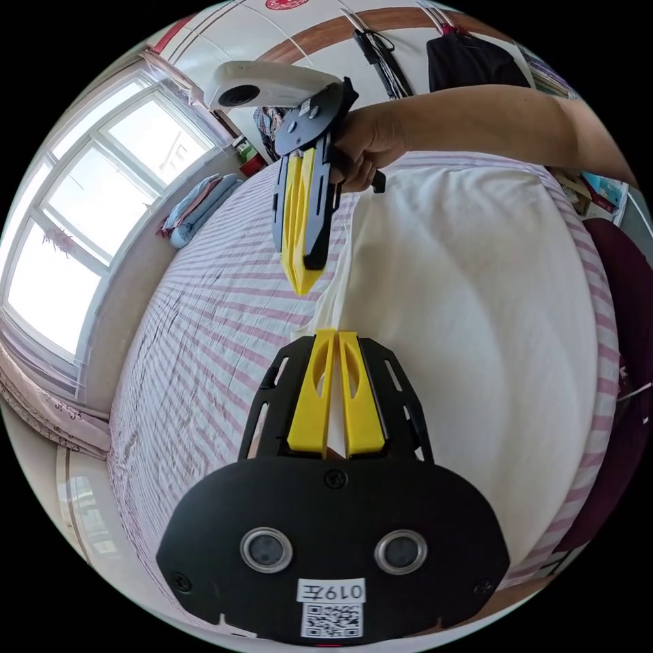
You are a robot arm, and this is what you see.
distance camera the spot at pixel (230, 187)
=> 163.2 cm.
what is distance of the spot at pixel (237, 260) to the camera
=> 70.7 cm.
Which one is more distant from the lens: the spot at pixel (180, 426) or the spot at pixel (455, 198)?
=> The spot at pixel (180, 426).
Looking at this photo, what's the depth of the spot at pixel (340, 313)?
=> 32.6 cm.
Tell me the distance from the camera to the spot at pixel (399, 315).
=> 28.7 cm.
